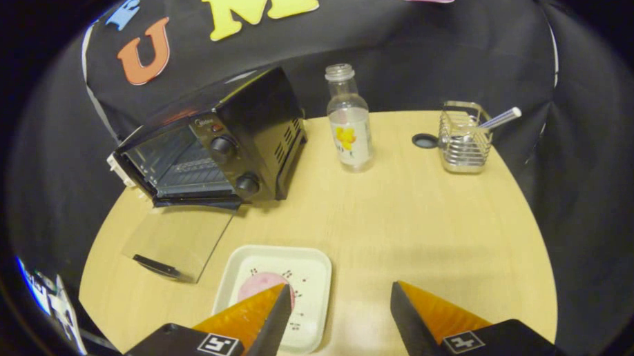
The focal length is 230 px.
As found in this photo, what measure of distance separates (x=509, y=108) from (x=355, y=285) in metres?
0.764

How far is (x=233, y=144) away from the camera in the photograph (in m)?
0.273

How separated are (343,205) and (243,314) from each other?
0.258m

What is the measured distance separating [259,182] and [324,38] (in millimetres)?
500

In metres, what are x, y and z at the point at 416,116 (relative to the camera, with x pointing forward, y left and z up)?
(0.496, -0.243, 0.181)

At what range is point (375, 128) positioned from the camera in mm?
486

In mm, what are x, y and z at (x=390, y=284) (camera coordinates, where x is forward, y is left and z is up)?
(217, -83, -137)

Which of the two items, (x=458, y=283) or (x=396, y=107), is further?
(x=396, y=107)

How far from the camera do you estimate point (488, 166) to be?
31.2cm

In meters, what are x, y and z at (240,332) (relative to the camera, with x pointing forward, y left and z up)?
(0.074, 0.038, -0.078)

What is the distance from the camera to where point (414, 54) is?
19.67 inches

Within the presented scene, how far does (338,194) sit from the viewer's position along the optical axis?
35.5 centimetres

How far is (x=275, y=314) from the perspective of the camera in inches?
3.75

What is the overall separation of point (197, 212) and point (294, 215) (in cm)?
22.8

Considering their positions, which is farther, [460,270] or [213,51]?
[213,51]

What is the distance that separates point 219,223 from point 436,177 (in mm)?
390

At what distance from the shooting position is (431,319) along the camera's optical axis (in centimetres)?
7.6

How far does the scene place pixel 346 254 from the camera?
26.6 centimetres

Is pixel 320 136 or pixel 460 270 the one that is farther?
pixel 320 136

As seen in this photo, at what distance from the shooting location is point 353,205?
12.89 inches

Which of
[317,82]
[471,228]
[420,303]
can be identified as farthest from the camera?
[317,82]

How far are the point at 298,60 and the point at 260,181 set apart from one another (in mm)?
468

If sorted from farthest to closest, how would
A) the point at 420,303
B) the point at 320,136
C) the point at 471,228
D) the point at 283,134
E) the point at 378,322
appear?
the point at 320,136, the point at 283,134, the point at 471,228, the point at 378,322, the point at 420,303
